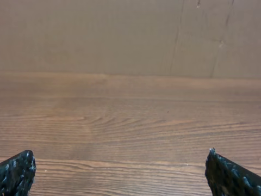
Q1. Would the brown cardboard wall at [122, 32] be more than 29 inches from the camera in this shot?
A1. No.

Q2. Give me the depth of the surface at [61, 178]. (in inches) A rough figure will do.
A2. Approx. 10 inches.

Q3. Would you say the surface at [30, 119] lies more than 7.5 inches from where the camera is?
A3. Yes.

